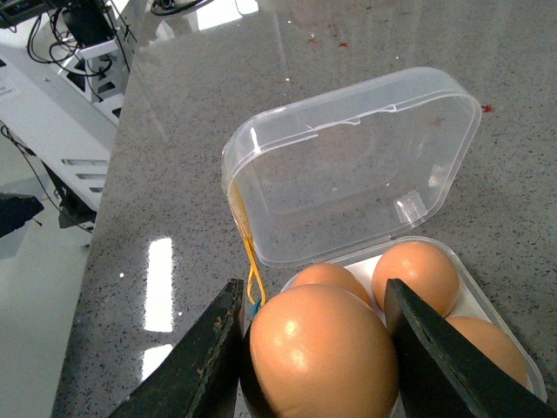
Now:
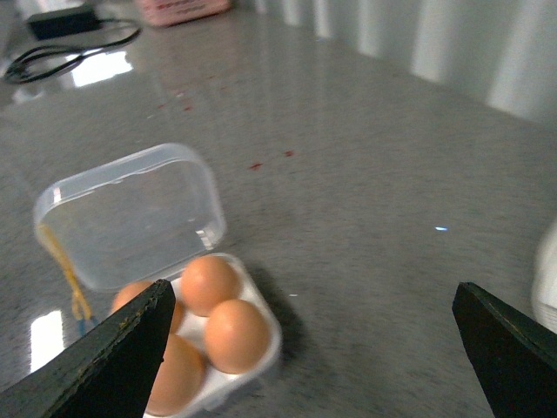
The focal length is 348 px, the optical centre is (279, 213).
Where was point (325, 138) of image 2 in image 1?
[542, 91]
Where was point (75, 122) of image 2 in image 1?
[217, 55]
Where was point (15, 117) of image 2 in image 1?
[160, 48]
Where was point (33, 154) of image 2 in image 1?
[177, 87]
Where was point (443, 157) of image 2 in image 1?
out of view
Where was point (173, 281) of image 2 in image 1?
[357, 264]
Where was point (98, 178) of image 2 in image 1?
[321, 115]
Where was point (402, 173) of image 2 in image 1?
out of view
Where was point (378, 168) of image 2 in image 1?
out of view
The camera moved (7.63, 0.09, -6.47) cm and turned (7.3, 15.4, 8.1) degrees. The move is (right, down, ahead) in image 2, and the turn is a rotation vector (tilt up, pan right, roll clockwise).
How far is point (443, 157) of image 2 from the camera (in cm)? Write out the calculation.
In image 1: out of view, so can't triangulate
Depth ~ 39.7 cm
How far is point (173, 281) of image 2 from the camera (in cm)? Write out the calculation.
In image 1: (357, 264)
Lens distortion: small
With the camera's turn undone = (357, 264) rotated by (-7.3, -15.4, -8.1) degrees = (273, 304)
Parallax in x = 273 - 173 = 100 px
Pixels from centre = 273 - 279 = -6 px
Depth = (focal length * move right - pixels from centre * move ahead) / parallax = (348 * 7.63 - (-6) * (-6.47)) / 100 = (2655.24 - 38.82) / 100 = 2616.42 / 100 = 26.2 cm
